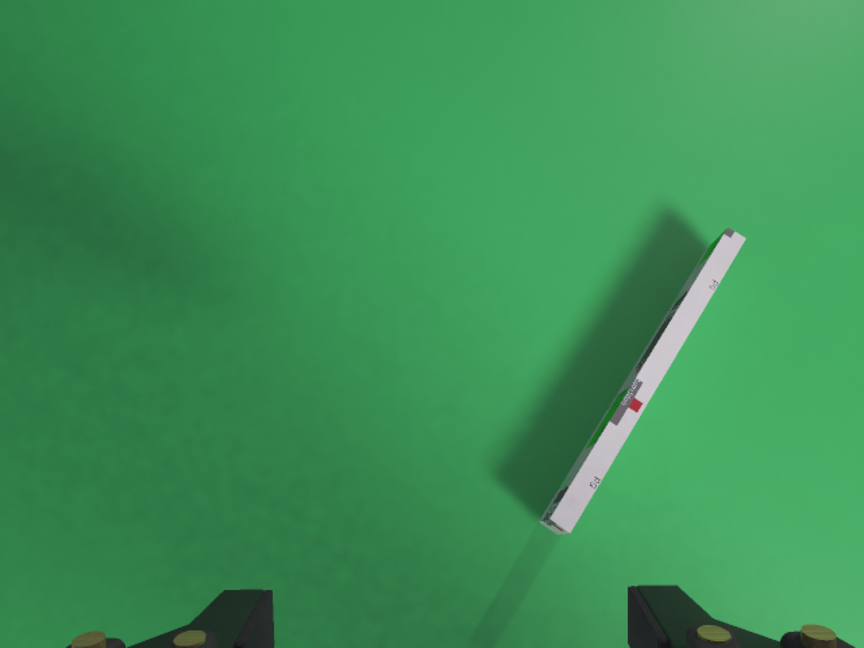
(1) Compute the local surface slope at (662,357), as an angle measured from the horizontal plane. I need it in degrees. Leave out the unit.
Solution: 0
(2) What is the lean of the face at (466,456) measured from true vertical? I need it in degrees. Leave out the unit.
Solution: 90
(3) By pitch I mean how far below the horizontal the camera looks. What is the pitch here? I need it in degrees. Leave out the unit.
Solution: 72
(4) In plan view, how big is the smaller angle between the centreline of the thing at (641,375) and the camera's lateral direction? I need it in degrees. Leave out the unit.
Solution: 55
